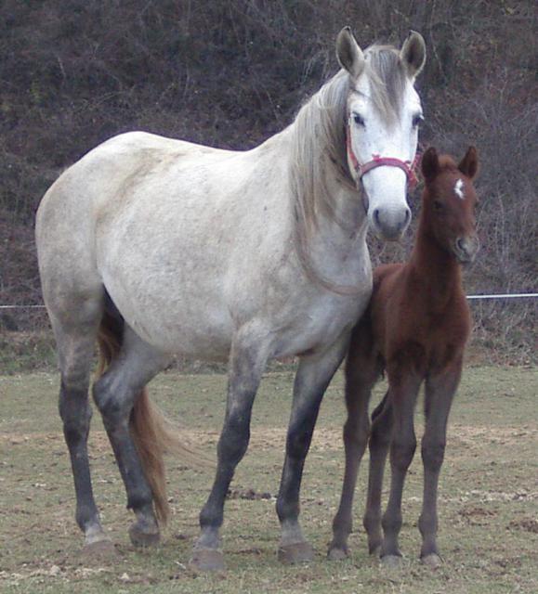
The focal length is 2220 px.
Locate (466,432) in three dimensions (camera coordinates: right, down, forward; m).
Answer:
(1.55, 1.06, 17.42)

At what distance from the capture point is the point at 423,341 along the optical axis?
30.5 feet

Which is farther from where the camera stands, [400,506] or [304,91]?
[304,91]

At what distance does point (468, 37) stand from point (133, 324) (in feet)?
92.8

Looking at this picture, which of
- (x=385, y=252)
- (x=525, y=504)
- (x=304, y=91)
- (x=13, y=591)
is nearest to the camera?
(x=13, y=591)

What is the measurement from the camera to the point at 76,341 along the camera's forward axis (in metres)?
11.4

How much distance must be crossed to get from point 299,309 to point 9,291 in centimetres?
2191

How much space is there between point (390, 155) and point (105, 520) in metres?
4.21

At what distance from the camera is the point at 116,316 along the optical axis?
1175 cm

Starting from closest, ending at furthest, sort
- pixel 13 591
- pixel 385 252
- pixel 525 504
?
pixel 13 591 < pixel 525 504 < pixel 385 252

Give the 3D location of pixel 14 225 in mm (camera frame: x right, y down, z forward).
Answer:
(-3809, -1063, 33211)

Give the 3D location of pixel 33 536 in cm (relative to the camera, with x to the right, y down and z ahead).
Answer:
(-118, 121, 1115)

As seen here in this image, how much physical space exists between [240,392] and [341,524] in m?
0.92

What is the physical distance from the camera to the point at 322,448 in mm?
16382

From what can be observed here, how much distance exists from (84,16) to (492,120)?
8660mm

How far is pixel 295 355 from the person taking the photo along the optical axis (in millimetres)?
9919

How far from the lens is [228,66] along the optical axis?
128 ft

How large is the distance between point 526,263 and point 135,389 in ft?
63.2

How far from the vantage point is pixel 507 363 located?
2612 centimetres

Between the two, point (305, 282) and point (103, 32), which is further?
point (103, 32)

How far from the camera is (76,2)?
39.0 m

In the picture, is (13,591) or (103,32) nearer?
(13,591)

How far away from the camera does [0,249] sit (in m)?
32.3
